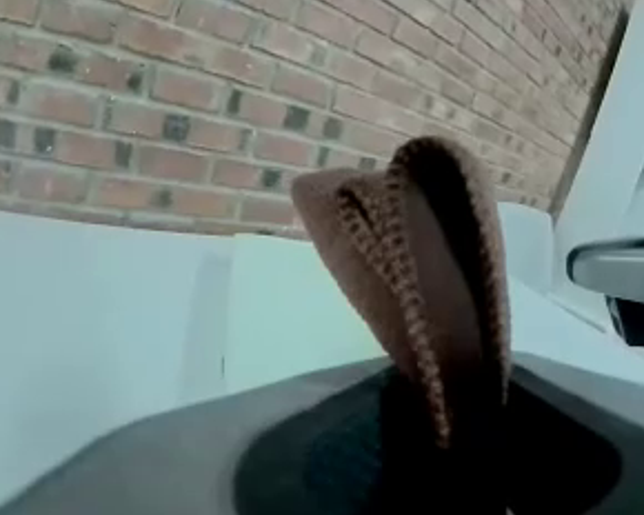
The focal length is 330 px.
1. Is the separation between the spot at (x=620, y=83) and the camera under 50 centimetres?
No
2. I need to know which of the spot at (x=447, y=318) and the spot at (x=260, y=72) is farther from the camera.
The spot at (x=260, y=72)
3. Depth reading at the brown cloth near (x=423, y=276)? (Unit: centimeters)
8.5 centimetres
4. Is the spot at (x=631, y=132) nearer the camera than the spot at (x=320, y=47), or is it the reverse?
The spot at (x=320, y=47)
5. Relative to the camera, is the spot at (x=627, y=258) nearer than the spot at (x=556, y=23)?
Yes
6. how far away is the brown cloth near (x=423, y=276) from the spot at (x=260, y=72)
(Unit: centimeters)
55.2 centimetres
